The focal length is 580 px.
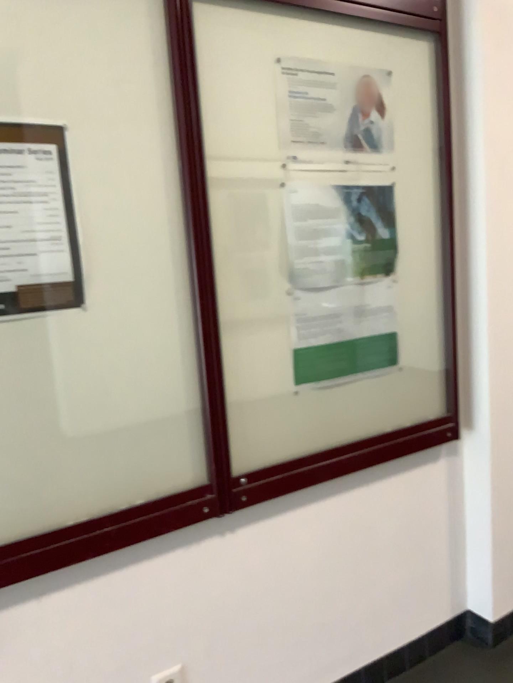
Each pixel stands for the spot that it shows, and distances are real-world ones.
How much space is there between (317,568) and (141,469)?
2.34 feet

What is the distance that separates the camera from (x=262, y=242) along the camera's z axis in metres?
1.57

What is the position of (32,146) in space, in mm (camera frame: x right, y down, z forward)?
(-486, -416, 1241)

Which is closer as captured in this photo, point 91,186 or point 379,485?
point 91,186

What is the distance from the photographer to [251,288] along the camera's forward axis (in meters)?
1.57

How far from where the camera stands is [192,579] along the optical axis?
1563 millimetres

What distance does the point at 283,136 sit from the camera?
62.0 inches

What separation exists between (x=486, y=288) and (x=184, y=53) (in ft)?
3.96

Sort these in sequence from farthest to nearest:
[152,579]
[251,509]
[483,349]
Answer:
[483,349], [251,509], [152,579]

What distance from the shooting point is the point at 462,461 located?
2.06 metres

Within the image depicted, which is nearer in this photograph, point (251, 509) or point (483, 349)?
point (251, 509)

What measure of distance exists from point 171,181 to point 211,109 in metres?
0.22

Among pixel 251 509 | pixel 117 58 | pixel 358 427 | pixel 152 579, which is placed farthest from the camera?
pixel 358 427

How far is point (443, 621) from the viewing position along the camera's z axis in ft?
6.99

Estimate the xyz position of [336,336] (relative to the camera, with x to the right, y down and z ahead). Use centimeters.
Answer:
(24, -1, 173)

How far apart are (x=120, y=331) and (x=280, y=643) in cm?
109

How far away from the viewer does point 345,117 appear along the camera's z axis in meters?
1.68

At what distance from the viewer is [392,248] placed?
1.81 m

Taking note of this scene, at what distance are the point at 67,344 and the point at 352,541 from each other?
113cm

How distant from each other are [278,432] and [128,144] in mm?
867

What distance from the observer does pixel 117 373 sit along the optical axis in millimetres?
1389

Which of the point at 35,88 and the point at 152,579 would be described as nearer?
the point at 35,88

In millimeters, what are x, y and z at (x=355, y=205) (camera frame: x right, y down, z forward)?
(291, -400, 1714)
